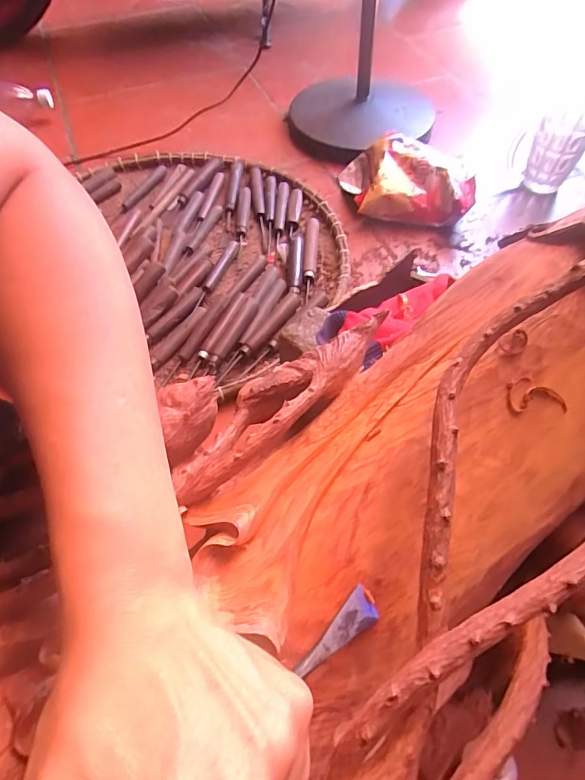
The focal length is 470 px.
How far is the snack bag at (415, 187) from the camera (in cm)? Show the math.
Endpoints: (337, 180), (475, 180)
Real size ≈ 21.9 cm
Size in the image = 475 - 337 = 138 px
Depth = focal length × real size / size in the image = 470 × 21.9 / 138 = 74.6 cm
